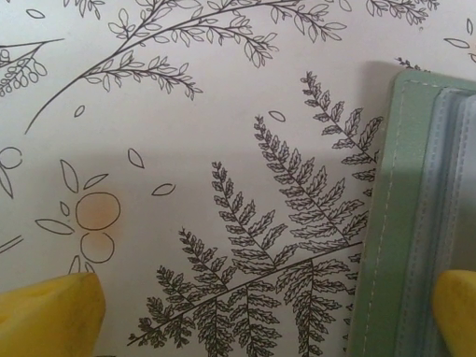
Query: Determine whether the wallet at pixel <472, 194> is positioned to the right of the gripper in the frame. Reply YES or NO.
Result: YES
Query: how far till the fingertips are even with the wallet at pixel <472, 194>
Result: Roughly 10 millimeters ahead of the tips.
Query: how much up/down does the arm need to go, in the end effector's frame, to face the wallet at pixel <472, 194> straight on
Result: Looks like 21 millimeters up.
